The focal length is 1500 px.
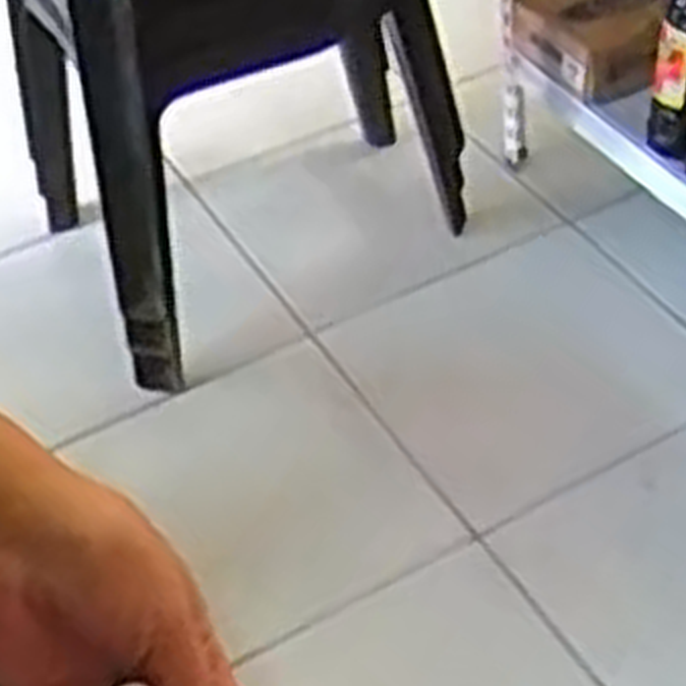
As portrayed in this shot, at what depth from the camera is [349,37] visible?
6.376 feet

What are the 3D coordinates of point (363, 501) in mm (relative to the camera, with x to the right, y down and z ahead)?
(24, 173, 1682)

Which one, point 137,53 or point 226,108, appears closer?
point 137,53

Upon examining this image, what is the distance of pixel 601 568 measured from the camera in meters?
1.750

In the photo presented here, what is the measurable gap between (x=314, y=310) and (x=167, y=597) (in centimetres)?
153.4

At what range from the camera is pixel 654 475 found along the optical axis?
1.692 metres

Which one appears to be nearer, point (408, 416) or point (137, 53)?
point (137, 53)

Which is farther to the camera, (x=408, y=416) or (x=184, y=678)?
(x=408, y=416)

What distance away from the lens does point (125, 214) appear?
1624 millimetres

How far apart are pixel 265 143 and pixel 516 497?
2.007 ft

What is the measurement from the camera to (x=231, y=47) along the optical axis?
1.516 metres

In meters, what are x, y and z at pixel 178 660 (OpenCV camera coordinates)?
(-0.055, 0.108, 0.535)

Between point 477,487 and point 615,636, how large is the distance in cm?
24.1

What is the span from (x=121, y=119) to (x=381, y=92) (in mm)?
513

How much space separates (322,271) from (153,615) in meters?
1.546

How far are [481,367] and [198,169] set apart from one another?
1.649 feet

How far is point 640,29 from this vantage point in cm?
178.7

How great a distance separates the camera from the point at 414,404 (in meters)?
1.937

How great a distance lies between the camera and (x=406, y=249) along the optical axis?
79.37 inches

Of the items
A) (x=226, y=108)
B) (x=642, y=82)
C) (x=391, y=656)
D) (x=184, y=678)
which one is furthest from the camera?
(x=226, y=108)

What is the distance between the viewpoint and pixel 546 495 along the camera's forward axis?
1786 millimetres

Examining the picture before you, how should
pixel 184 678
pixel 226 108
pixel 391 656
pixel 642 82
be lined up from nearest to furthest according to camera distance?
1. pixel 184 678
2. pixel 391 656
3. pixel 642 82
4. pixel 226 108

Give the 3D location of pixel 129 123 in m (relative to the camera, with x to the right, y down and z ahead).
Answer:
(-0.223, -0.230, 1.580)
